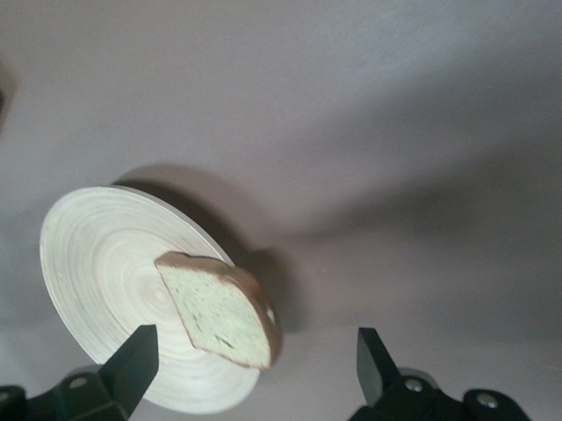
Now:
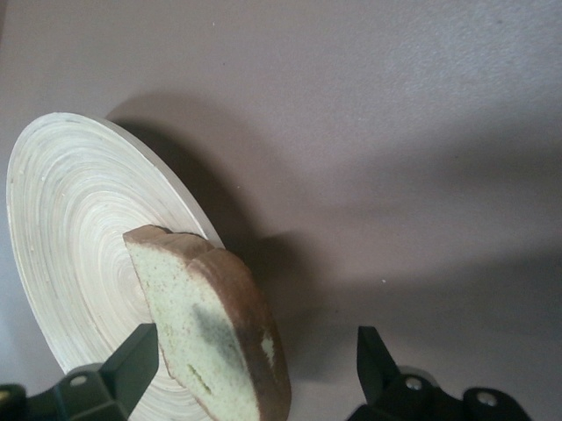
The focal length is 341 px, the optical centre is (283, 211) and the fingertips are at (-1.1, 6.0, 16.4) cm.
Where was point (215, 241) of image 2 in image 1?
[229, 261]
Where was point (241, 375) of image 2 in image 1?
[258, 331]
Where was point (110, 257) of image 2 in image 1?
[132, 274]
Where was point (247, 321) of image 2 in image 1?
[260, 304]
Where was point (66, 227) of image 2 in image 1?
[91, 257]
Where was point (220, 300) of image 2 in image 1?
[245, 295]
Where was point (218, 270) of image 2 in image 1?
[241, 280]
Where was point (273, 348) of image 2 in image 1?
[271, 315]
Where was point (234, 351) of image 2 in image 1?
[254, 320]
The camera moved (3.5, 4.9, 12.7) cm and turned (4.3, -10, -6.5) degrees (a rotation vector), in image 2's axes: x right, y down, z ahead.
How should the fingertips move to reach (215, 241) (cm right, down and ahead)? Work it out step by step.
In image 1: (229, 261)
Lens distortion: small
Without the rotation = (229, 261) rotated by (-4.3, 10, 6.5) degrees = (282, 284)
Parallax in x = 282 − 215 = 67 px
Pixels from centre = 282 − 283 = -1 px
Depth = (focal length × move right − pixels from centre × move ahead) ÷ parallax = (341 × 3.5 − (-1) × 12.7) ÷ 67 = (1193.5 − (-12.7)) ÷ 67 = 1206.2 ÷ 67 = 18.0 cm
Right of the camera = (x − centre x) × depth ÷ focal length = (215 − 283) × 18.0 ÷ 341 = -3.6 cm
Down from the camera = (y − centre y) × depth ÷ focal length = (241 − 211) × 18.0 ÷ 341 = 1.6 cm
Offset = (right, down, depth) − fingertips = (-3.6, 1.6, 18.0) − (-1.1, 6.0, 16.4) = (-2.5, -4.4, 1.6) cm
Between the fingers? no
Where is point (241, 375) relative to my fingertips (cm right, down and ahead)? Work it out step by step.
In image 1: (258, 331)
Lens distortion: small
Without the rotation = (258, 331) rotated by (-4.3, 10, 6.5) degrees = (302, 360)
Parallax in x = 302 − 241 = 61 px
Pixels from centre = 302 − 283 = 19 px
Depth = (focal length × move right − pixels from centre × move ahead) ÷ parallax = (341 × 3.5 − 19 × 12.7) ÷ 61 = (1193.5 − 241.3) ÷ 61 = 952.2 ÷ 61 = 15.6 cm
Right of the camera = (x − centre x) × depth ÷ focal length = (241 − 283) × 15.6 ÷ 341 = -1.9 cm
Down from the camera = (y − centre y) × depth ÷ focal length = (375 − 211) × 15.6 ÷ 341 = 7.5 cm
Offset = (right, down, depth) − fingertips = (-1.9, 7.5, 15.6) − (-1.1, 6.0, 16.4) = (-0.8, 1.5, -0.8) cm
Between the fingers? maybe
